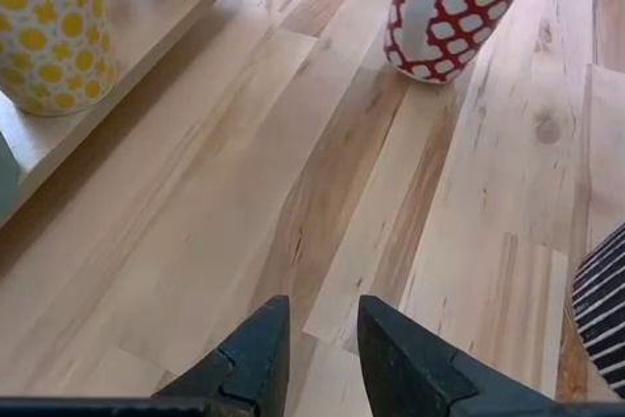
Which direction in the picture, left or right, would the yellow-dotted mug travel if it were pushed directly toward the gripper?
right
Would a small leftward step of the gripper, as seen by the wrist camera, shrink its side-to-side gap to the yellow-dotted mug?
yes
